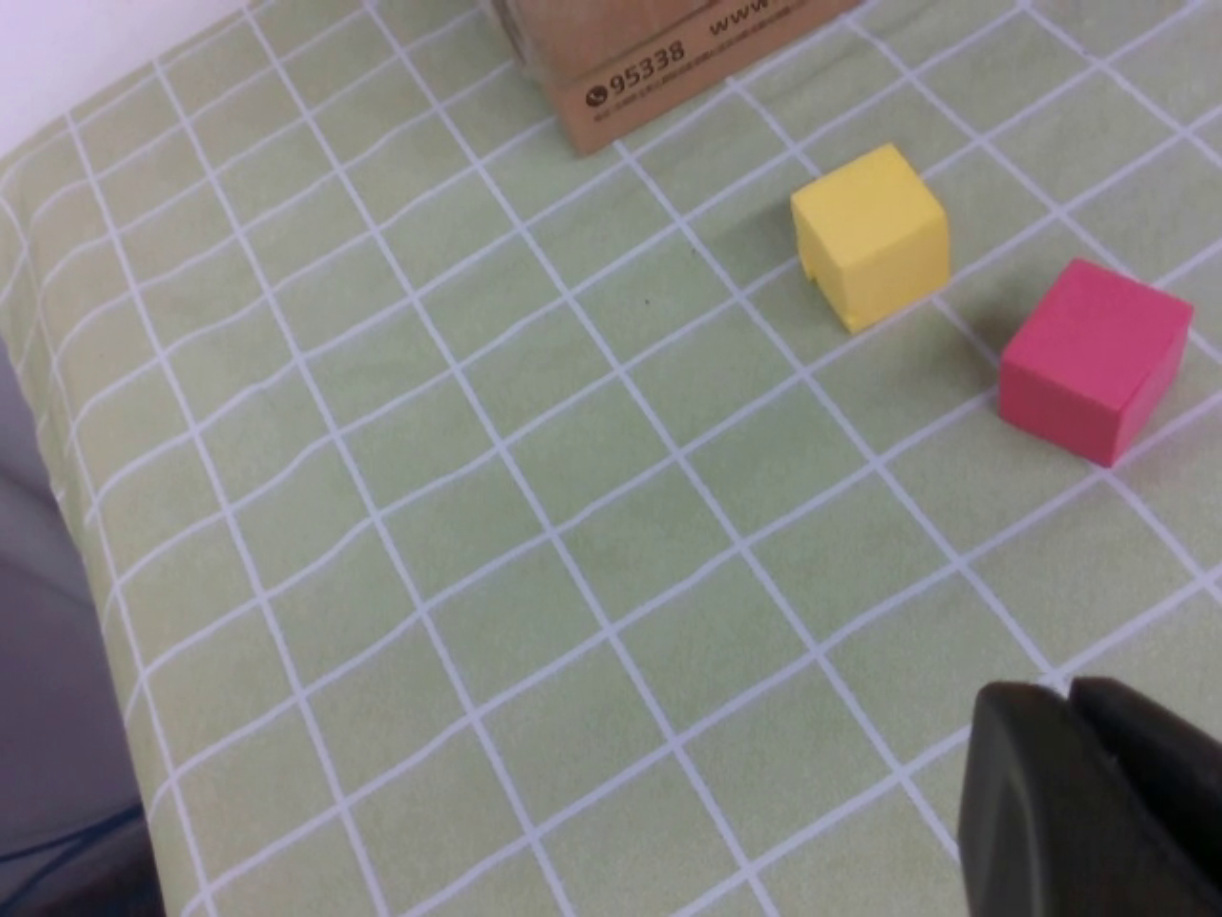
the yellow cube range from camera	342 mm
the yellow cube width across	49 mm
